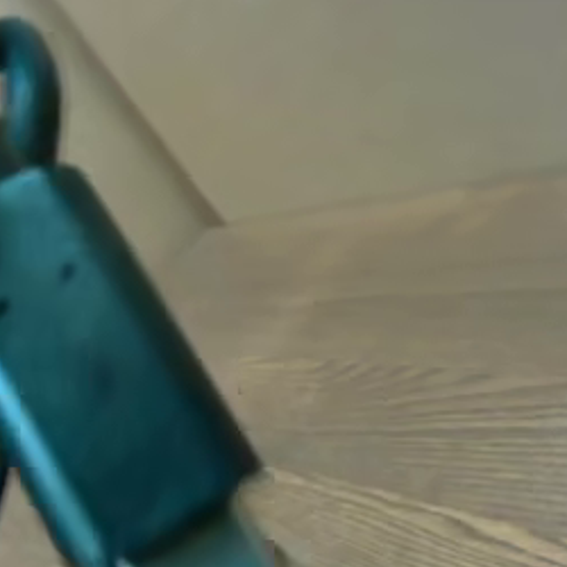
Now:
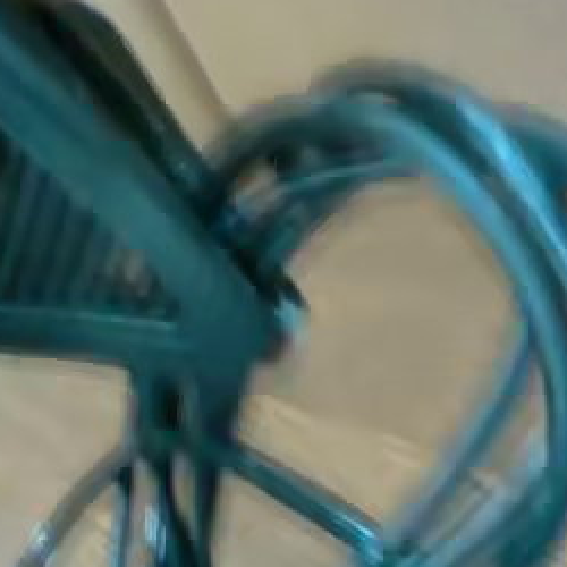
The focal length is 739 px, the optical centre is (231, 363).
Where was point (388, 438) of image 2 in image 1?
[382, 492]
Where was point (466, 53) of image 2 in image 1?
[414, 110]
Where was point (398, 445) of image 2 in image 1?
[392, 498]
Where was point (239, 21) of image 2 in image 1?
[197, 100]
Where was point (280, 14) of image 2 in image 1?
[234, 91]
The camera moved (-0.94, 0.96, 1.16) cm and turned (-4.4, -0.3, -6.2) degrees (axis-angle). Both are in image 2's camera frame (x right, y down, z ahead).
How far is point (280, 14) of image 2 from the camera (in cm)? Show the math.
In image 1: (234, 91)
Lens distortion: small
Without the rotation = (234, 91) rotated by (4.4, 0.3, 6.2) degrees = (271, 27)
Disparity in y = 27 - 14 = 13 px
Pixels from centre = 27 - 363 = -336 px
Depth = (focal length × move down - pixels from centre × move ahead) / disparity = (739 × 0.96 - (-336) × 1.16) / 13 = (709.44 - (-389.76)) / 13 = 1099.2 / 13 = 84.6 cm
